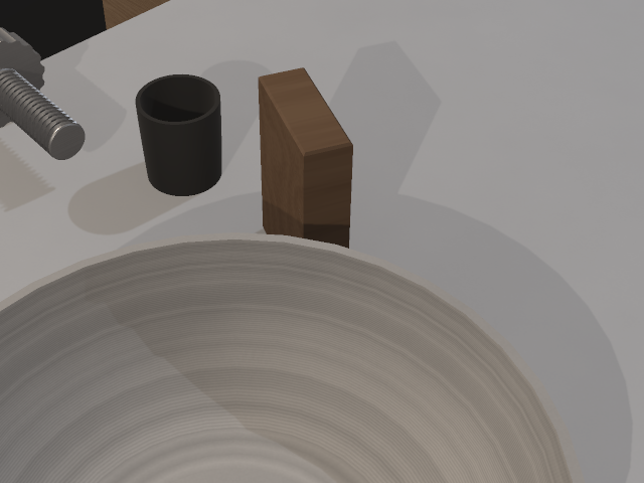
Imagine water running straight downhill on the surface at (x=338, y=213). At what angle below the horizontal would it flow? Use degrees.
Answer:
90
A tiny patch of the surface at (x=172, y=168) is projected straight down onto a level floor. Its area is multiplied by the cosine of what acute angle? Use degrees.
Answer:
88
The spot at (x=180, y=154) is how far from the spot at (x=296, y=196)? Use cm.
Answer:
7
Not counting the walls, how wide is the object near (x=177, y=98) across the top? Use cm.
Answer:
3
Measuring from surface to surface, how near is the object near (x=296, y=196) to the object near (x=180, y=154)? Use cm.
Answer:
3
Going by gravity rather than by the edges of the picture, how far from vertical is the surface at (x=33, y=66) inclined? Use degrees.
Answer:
0
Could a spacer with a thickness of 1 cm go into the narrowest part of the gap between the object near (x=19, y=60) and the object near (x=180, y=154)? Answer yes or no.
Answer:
Yes
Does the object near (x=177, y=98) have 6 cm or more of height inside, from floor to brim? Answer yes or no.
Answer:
No
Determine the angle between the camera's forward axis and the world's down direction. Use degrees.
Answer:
46
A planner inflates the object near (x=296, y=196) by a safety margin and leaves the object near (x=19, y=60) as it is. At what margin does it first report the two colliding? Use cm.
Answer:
7
